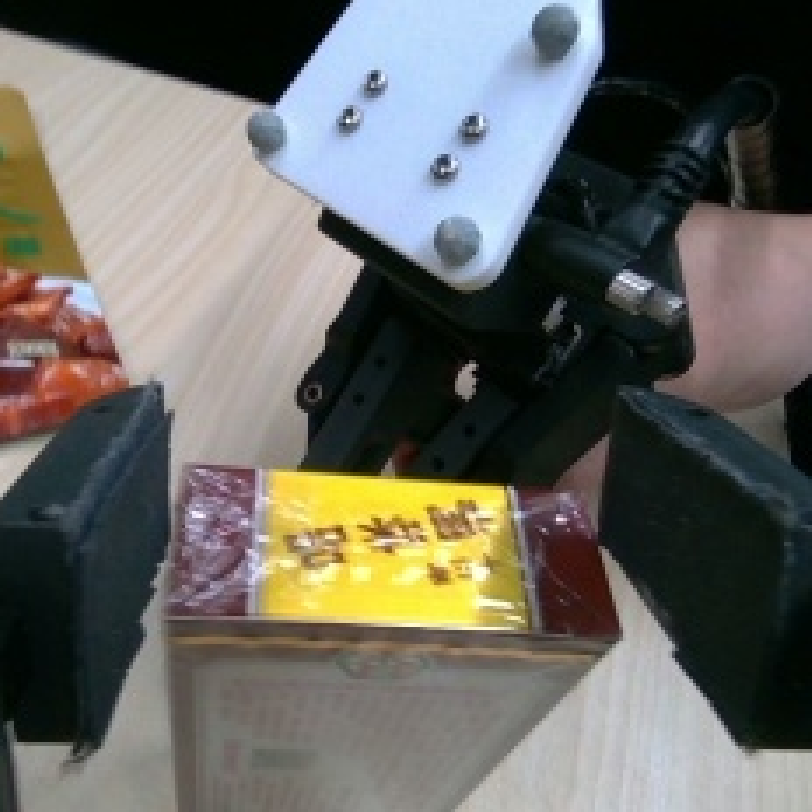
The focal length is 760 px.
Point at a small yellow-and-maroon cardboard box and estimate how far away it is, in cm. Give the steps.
Position in the image: (390, 610)
Endpoints: (166, 638), (617, 638)
Apparent size = 617 - 166 = 451 px
Physical size ≈ 5.0 cm
Depth = focal length × physical size / apparent size = 760 × 5.0 / 451 = 8.4 cm
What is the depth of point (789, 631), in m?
0.066
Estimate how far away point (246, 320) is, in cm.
30.7
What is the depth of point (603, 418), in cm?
15.8
